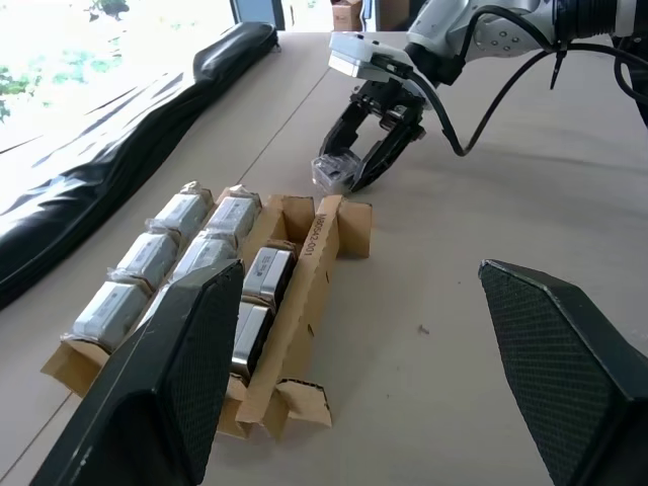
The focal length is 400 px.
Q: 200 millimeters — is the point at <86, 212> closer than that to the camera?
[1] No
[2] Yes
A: 1
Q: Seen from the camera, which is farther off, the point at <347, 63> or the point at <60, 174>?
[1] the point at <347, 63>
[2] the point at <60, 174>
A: 2
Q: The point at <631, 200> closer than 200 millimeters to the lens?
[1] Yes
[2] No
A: 2
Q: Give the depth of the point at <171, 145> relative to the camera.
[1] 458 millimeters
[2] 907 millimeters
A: 1
